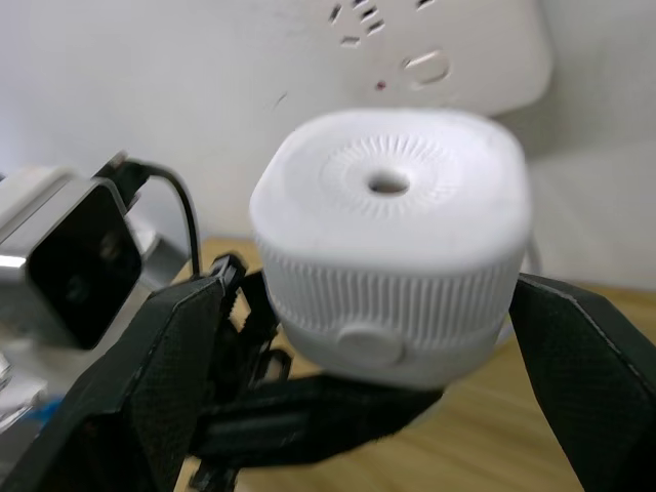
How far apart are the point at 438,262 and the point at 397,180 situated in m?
0.03

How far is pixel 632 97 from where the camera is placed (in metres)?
0.19

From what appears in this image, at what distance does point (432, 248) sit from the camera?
0.239 ft

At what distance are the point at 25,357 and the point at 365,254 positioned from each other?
0.12 meters

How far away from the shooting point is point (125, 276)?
135 mm

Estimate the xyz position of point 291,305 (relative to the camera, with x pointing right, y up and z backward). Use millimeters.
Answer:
(-8, -12, -87)

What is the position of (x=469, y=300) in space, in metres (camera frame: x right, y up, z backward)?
(0.027, -0.010, -0.076)

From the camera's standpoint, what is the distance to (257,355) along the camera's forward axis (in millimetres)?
153

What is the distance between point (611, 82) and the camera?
187 millimetres

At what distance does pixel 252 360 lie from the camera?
0.15 meters

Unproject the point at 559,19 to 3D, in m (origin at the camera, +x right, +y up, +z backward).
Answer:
(0.103, 0.102, -0.173)

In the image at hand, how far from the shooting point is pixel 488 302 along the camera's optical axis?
78 millimetres

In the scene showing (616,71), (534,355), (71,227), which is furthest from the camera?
(616,71)

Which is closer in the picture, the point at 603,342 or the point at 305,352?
the point at 603,342

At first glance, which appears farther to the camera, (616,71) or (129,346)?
(616,71)

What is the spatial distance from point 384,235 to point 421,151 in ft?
0.09

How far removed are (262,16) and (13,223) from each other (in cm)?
21.3

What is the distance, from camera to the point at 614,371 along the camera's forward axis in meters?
0.06

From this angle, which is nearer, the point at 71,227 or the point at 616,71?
the point at 71,227

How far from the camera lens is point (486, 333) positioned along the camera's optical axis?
3.30 inches

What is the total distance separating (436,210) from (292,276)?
32mm

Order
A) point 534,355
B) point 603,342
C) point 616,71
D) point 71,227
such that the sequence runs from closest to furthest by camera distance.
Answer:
point 603,342 → point 534,355 → point 71,227 → point 616,71
